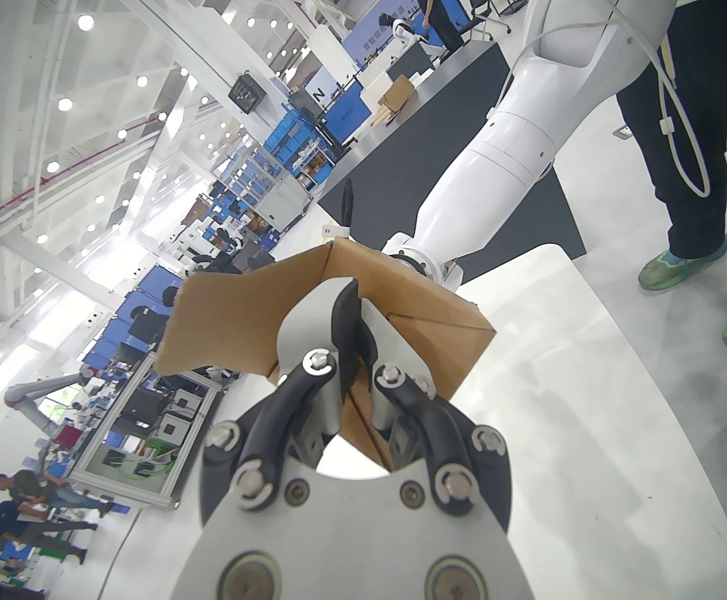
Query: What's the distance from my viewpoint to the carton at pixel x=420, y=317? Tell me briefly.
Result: 118 millimetres, roughly.
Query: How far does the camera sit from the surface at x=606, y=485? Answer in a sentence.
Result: I'd say 261 millimetres.
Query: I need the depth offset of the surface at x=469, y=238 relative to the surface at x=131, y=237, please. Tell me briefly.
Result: -5577 millimetres, approximately.
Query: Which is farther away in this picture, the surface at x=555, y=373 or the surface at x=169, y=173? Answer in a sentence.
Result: The surface at x=169, y=173 is the more distant one.
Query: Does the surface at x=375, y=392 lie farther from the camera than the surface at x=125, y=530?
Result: nope
